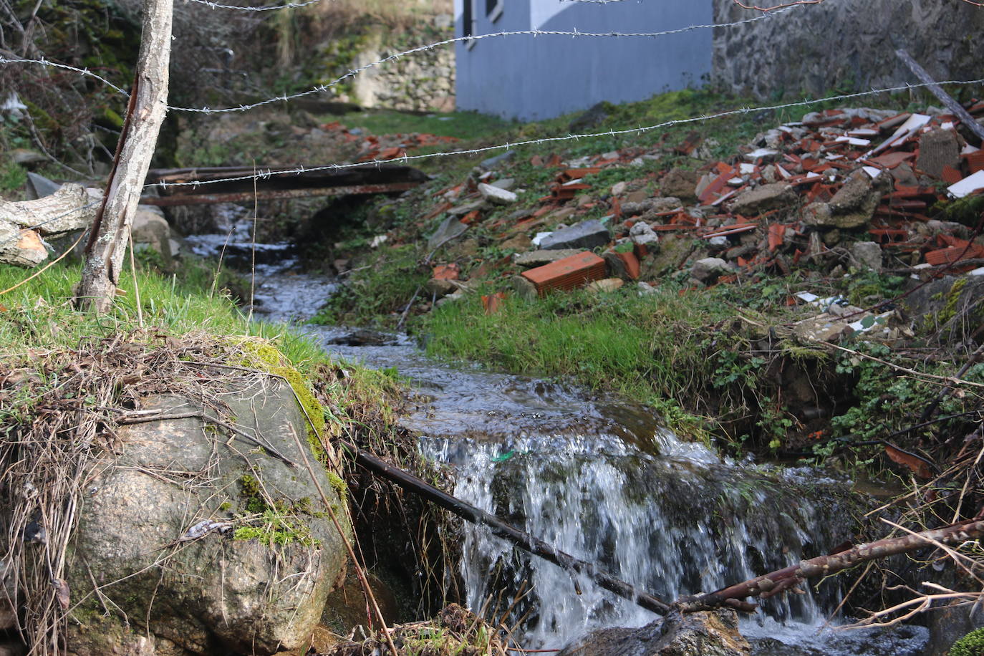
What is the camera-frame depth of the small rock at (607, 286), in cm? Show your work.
Edges: (586, 288), (624, 283)
Real size parallel to the image plane ≈ 30.2 cm
Size in the image = √((624 - 586)² + (288 - 283)²) = 38 px
Focal length ≈ 780 px
Distance from the camera = focal length × real size / size in the image = 780 × 30.2 / 38 = 619.9 cm
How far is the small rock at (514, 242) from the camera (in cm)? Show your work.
Edges: (504, 251), (529, 237)
Real size parallel to the image plane ≈ 27.8 cm
Size in the image = √((529 - 504)² + (251 - 237)²) = 29 px
Distance from the camera = focal length × real size / size in the image = 780 × 27.8 / 29 = 747.7 cm
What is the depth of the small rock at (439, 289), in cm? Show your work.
Edges: (424, 285), (458, 288)
Real size parallel to the image plane ≈ 30.4 cm
Size in the image = √((458 - 424)² + (288 - 285)²) = 34 px
Distance from the camera = focal length × real size / size in the image = 780 × 30.4 / 34 = 697.4 cm
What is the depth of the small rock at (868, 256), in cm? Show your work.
Edges: (849, 256), (882, 256)
Real size parallel to the image plane ≈ 23.4 cm
Size in the image = 882 - 849 = 33 px
Distance from the camera = focal length × real size / size in the image = 780 × 23.4 / 33 = 553.1 cm
